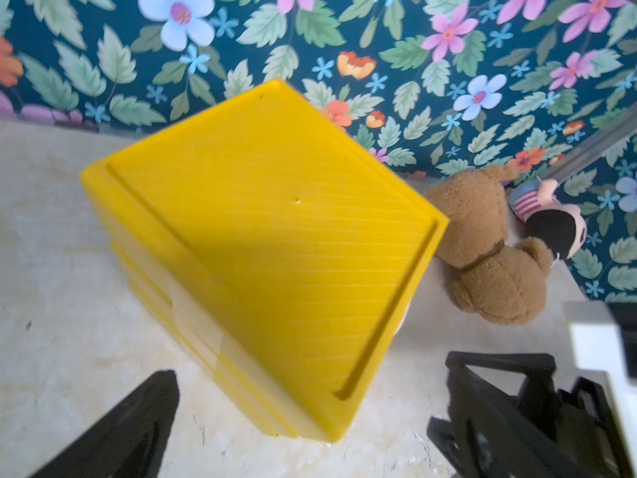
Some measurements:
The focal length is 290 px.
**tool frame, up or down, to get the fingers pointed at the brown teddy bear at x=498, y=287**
down

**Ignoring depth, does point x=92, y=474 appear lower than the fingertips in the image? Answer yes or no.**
yes

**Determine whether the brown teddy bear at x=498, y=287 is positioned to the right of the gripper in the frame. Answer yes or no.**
yes

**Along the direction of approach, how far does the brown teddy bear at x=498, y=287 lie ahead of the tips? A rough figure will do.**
0.28 metres

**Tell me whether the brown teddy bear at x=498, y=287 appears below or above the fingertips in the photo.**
above

